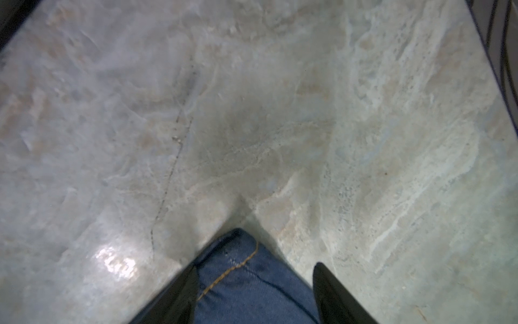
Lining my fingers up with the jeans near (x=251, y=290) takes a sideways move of 0.003 meters to the left.
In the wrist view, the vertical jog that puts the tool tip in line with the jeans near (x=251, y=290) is 0.022 meters down.
